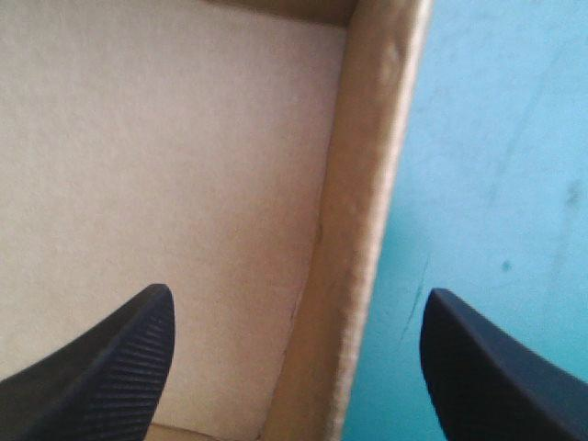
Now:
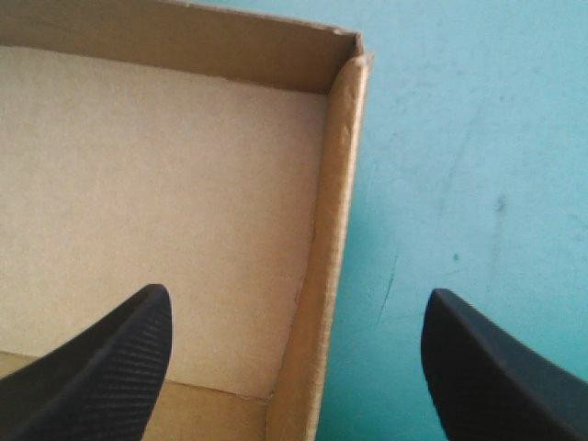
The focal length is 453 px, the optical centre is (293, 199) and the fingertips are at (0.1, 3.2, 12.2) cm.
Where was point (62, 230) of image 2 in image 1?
out of view
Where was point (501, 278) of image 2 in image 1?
[562, 295]
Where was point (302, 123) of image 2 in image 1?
[309, 69]
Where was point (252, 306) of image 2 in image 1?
[234, 324]
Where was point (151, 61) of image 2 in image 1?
out of view
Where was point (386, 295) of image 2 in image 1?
[410, 313]
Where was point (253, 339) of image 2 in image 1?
[235, 367]
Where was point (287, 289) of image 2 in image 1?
[280, 304]
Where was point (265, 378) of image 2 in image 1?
[251, 417]
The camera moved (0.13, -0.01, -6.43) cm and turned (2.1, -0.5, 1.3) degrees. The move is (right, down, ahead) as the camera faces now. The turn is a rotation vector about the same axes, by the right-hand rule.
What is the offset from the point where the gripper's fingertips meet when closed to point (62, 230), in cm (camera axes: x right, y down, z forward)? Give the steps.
Match in image 1: out of view, so can't triangulate
Depth by eye ≈ 25.5 cm
Right of the camera = (x − centre x) × depth / focal length = (62 − 293) × 25.5 / 453 = -13.0 cm
Down from the camera = (y − centre y) × depth / focal length = (230 − 199) × 25.5 / 453 = 1.7 cm
From the fingertips = (right, down, depth) − fingertips = (-13.0, 1.7, 25.5) − (0.1, 3.2, 12.2) = (-13.1, -1.5, 13.3) cm
Between the fingers? no
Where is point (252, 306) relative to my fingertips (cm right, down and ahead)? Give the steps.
Match in image 1: (234, 324)
Lens distortion: small
Without the rotation = (234, 324) rotated by (-2.1, 0.5, -1.3) degrees = (240, 343)
Parallax in y = 343 − 306 = 37 px
Pixels from centre = 343 − 199 = 144 px
Depth = (focal length × move down − pixels from centre × move ahead) / parallax = (453 × (-0.01) − 144 × (-6.43)) / 37 = (-4.53 − (-925.92)) / 37 = 921.39 / 37 = 24.9 cm
Right of the camera = (x − centre x) × depth / focal length = (252 − 293) × 24.9 / 453 = -2.3 cm
Down from the camera = (y − centre y) × depth / focal length = (306 − 199) × 24.9 / 453 = 5.9 cm
From the fingertips = (right, down, depth) − fingertips = (-2.3, 5.9, 24.9) − (0.1, 3.2, 12.2) = (-2.4, 2.7, 12.7) cm
Between the fingers? no
